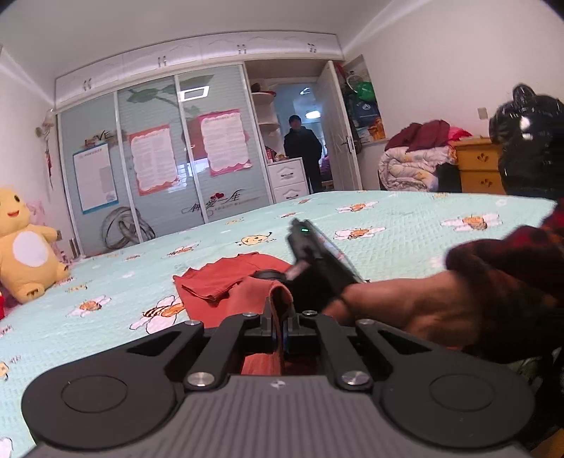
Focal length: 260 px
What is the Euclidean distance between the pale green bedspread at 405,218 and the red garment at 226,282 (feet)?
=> 2 ft
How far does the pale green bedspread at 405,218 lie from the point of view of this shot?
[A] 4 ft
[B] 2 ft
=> B
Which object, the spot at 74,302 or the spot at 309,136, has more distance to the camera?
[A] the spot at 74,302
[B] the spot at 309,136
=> B
